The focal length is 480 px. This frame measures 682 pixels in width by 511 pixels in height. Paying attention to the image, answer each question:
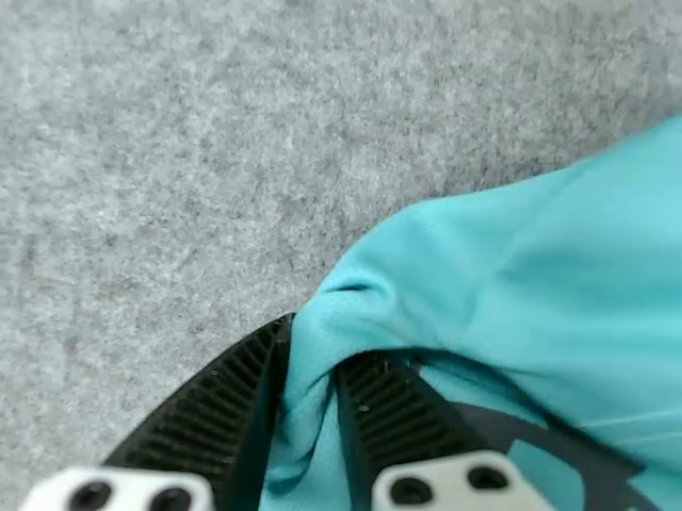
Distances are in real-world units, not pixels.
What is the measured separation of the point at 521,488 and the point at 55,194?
5.29 inches

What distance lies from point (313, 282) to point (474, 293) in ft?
0.146

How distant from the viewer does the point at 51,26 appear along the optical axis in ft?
0.448

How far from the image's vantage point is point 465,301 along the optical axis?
128mm

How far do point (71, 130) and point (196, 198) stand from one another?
3.9 centimetres

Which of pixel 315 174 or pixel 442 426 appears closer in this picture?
pixel 442 426

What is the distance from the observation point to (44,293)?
0.452 ft

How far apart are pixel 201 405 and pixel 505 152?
106 millimetres

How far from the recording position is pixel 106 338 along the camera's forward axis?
0.455ft

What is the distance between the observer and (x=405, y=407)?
97 mm

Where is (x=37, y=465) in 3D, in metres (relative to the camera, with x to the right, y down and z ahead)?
(-0.084, 0.062, 0.139)

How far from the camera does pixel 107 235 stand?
0.138 meters

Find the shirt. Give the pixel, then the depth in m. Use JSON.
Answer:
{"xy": [512, 287], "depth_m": 0.127}

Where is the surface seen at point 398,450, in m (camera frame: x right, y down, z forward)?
(0.012, 0.035, 0.086)

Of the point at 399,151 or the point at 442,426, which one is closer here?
the point at 442,426

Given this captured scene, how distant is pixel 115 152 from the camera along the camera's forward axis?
0.138 m

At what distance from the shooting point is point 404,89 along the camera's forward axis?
5.52 inches
